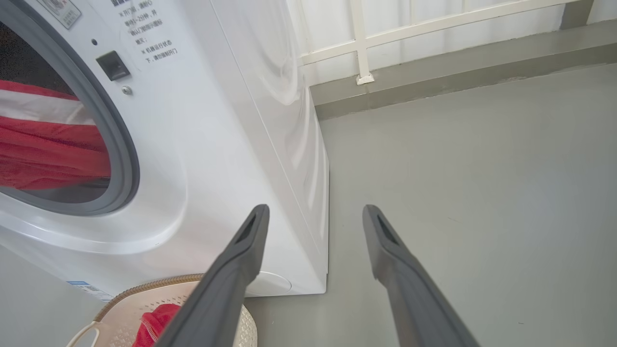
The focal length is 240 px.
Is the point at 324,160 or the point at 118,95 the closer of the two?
the point at 118,95

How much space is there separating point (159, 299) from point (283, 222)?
0.327 meters

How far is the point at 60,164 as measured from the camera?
1.000 ft

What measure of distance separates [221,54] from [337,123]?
0.771 metres

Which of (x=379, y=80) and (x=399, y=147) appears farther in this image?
(x=379, y=80)

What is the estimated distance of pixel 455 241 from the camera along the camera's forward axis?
0.465 meters

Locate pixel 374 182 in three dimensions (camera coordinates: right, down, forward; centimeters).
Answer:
(18.3, 3.1, 65.0)

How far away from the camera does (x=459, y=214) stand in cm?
50.6

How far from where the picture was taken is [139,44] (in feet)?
0.585

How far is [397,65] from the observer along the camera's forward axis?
1045 mm

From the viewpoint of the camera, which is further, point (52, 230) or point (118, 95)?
point (52, 230)

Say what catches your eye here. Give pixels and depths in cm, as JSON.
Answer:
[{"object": "white railing", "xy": [362, 44], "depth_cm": 91.2}, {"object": "machine", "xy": [217, 144], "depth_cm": 23.5}]

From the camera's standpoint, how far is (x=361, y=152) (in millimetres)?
769

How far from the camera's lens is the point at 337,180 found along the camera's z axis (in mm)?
696

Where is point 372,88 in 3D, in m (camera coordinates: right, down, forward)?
(0.257, -0.331, 0.939)

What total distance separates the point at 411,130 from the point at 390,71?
387mm

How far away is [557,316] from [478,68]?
802 mm

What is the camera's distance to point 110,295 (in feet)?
1.757
